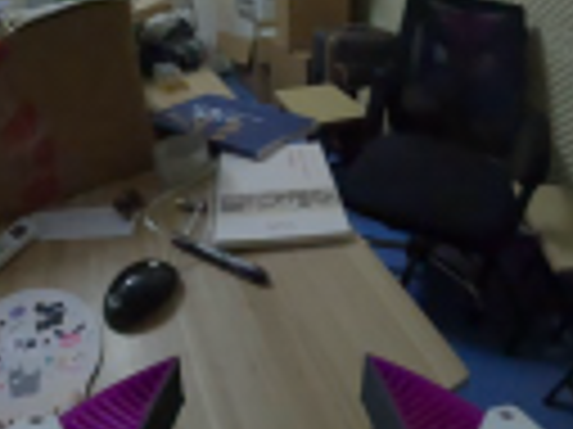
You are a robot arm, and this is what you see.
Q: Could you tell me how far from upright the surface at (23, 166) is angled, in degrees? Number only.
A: 1
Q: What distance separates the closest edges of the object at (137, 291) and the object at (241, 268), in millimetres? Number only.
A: 44
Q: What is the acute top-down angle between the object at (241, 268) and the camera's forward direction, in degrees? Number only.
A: 57
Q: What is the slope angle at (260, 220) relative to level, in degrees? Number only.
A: 1
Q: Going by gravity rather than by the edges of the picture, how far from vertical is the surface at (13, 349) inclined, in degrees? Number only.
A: 89
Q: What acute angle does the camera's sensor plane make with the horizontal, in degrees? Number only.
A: 52
